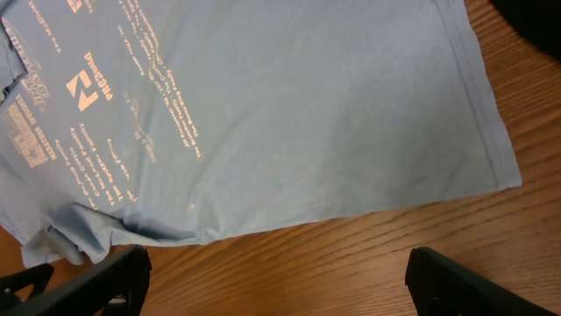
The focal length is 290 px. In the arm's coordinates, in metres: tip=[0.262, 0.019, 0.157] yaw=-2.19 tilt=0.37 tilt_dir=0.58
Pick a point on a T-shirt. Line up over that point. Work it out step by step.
T-shirt: at (213, 119)
Where the gripper would land: (344, 144)
Offset right in the image ≈ -0.131 m
Offset up in the image ≈ 0.013 m
Image right, in the arm's axes = (cos(yaw), sin(yaw)) = (cos(-2.19), sin(-2.19)) = (-0.580, -0.814)
Image up, in the arm's axes = (-sin(yaw), cos(yaw)) = (0.814, -0.580)
Move = offset right × image right + offset up × image up = -0.131 × (-0.580, -0.814) + 0.013 × (0.814, -0.580) = (0.087, 0.099) m
Goal = tip + move = (0.262, 0.019) + (0.087, 0.099) = (0.349, 0.118) m
Distance to move = √(0.087² + 0.099²) = 0.132 m
Lined up before the move (within 0.02 m)? 0.132 ≥ 0.02, so no
